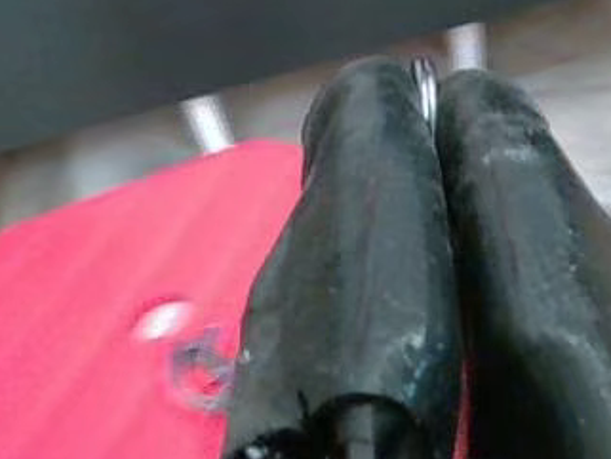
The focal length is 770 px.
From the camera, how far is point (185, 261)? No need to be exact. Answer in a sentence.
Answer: It's roughly 49 cm from the lens.
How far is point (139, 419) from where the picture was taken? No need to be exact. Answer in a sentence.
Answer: I'd say 43 cm.
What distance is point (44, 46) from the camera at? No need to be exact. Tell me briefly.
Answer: About 88 cm from the camera.
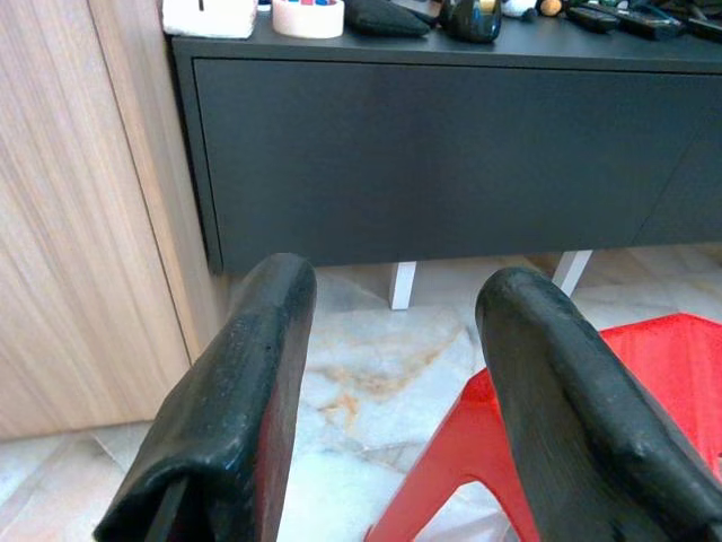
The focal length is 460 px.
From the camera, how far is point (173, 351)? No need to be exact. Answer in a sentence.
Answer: It's roughly 56 cm from the lens.
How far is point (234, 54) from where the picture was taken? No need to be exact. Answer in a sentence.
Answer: I'd say 51 cm.
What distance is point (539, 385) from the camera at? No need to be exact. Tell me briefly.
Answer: About 7 cm from the camera.
